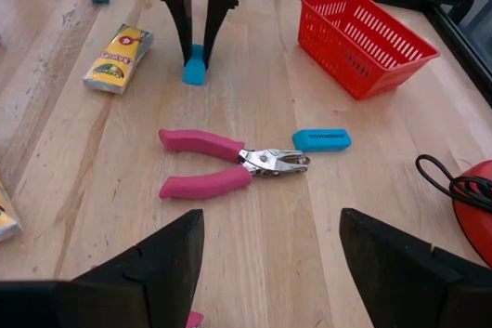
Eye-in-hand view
Viewing this photo the right way up, on which side of the blue block at pixel (195,71) does the light-blue oblong eraser block at pixel (312,139) appear: left or right?

Right.

To widen the gap between the light-blue oblong eraser block at pixel (312,139) and the blue block at pixel (195,71) by nudging only the blue block at pixel (195,71), which side of the blue block at pixel (195,71) do you touch, right or left, in the camera's view?

Right.

